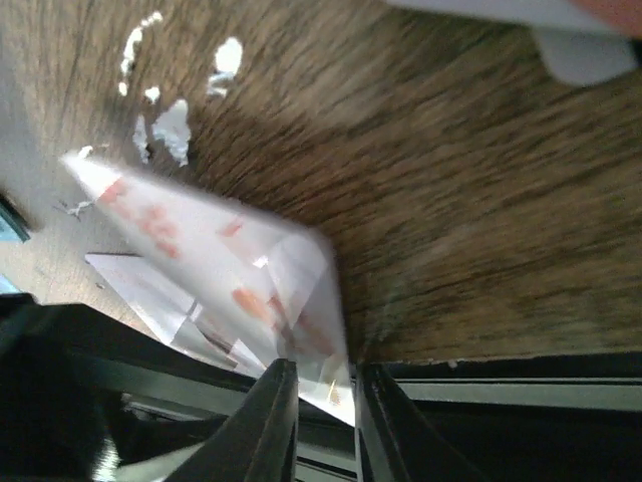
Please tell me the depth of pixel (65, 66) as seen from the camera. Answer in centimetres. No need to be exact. 7 centimetres
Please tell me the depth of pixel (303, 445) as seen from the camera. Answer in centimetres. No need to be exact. 15 centimetres
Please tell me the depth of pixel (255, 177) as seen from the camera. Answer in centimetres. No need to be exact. 7 centimetres
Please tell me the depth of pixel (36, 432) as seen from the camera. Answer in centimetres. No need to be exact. 12 centimetres
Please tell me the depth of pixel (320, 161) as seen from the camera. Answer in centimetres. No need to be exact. 6 centimetres
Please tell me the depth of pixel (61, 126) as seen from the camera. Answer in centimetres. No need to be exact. 9 centimetres
